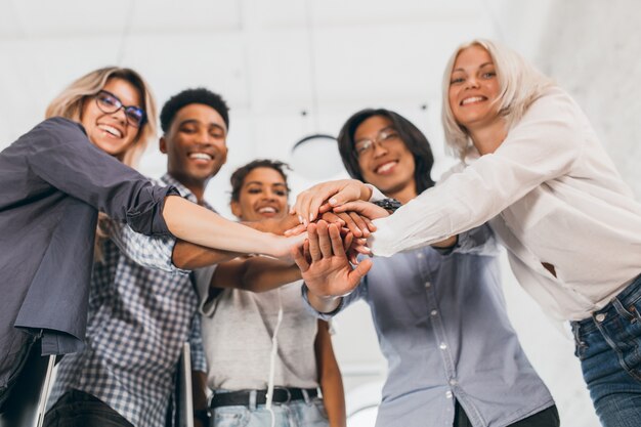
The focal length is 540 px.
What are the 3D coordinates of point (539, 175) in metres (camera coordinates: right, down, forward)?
(0.54, -0.09, 1.32)

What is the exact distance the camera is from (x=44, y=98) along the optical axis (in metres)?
4.32

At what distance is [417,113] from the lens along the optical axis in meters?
4.70

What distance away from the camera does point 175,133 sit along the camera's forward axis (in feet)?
7.06

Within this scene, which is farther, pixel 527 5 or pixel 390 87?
pixel 390 87

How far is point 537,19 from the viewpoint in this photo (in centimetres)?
363

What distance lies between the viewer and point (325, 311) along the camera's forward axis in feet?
5.21

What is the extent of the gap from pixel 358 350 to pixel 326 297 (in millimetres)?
4996

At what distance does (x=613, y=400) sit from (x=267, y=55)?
3507mm

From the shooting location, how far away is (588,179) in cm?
139

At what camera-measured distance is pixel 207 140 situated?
6.84 feet

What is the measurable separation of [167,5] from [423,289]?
316 centimetres

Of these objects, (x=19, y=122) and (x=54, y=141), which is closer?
(x=54, y=141)

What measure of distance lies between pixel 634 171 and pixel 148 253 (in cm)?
221

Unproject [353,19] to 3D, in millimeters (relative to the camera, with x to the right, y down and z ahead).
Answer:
(253, -1471, 4094)

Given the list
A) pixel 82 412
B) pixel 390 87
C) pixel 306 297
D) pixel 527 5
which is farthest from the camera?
pixel 390 87

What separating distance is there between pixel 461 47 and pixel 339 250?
0.88m

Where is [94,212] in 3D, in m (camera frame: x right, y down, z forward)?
(-0.55, 0.00, 1.30)

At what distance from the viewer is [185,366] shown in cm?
158

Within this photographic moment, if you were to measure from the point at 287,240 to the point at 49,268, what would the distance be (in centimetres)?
55

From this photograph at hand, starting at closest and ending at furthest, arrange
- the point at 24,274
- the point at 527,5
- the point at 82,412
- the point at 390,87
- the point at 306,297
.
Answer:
the point at 24,274 < the point at 82,412 < the point at 306,297 < the point at 527,5 < the point at 390,87

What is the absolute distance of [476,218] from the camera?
1.29 meters

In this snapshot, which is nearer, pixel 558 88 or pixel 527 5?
pixel 558 88
